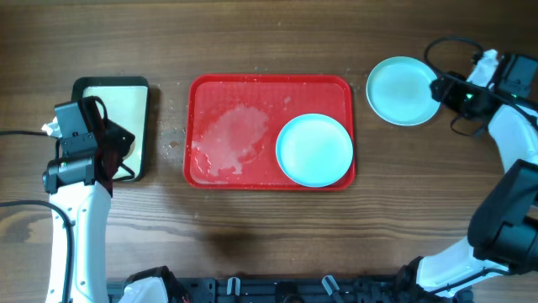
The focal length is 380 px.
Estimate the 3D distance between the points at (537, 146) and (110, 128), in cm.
66.2
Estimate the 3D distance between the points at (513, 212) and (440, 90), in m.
0.40
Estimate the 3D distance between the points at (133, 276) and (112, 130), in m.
0.27
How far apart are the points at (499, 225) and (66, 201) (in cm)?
53.3
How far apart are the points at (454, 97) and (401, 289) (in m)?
0.40
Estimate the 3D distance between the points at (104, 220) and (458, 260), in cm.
50.3
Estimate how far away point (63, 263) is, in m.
0.43
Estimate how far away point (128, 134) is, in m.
0.69
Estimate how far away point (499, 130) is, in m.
0.59
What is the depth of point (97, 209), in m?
0.49
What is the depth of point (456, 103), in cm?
78.2
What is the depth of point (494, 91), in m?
0.65
